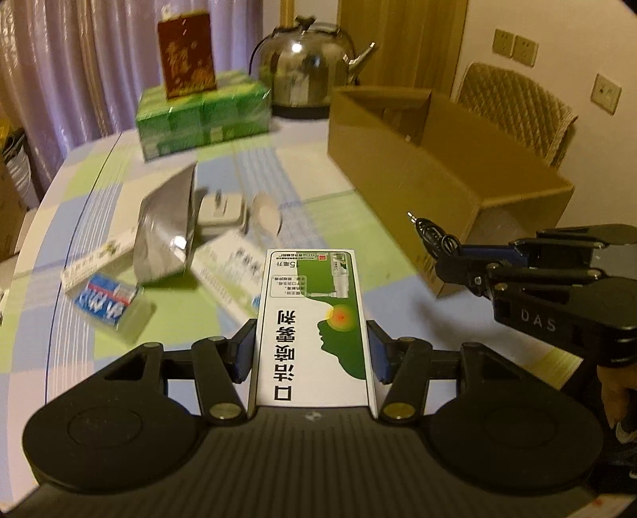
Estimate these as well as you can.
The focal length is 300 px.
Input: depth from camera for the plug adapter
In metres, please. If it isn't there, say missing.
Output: 0.356 metres
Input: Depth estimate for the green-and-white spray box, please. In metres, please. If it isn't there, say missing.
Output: 0.141 metres
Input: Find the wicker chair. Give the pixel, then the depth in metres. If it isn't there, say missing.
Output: x=518, y=108, 0.650 metres
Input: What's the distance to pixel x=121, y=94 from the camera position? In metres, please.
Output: 1.095 metres
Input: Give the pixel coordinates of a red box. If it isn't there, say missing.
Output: x=187, y=60
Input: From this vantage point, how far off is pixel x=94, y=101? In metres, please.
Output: 1.004 metres
